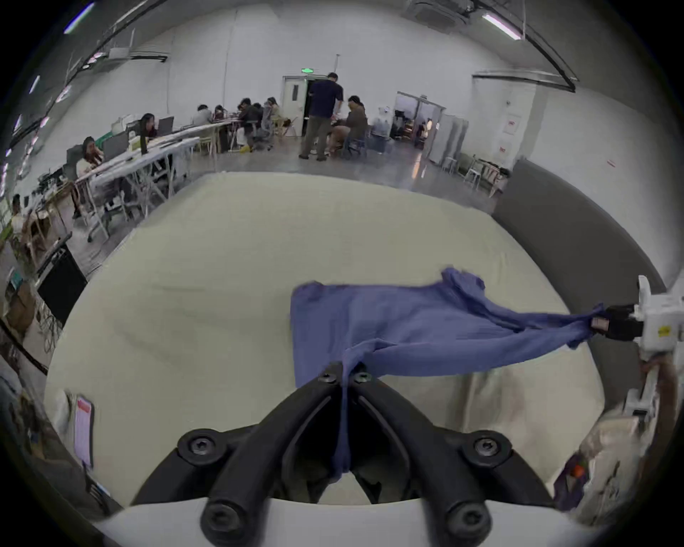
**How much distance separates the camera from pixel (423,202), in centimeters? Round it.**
105 cm

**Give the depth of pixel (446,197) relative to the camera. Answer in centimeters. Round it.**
333 cm

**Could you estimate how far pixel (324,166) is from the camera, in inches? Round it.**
127 in

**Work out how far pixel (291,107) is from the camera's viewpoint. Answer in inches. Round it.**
187 in

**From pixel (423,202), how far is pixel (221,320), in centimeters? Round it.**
110 cm

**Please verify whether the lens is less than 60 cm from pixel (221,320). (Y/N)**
Y

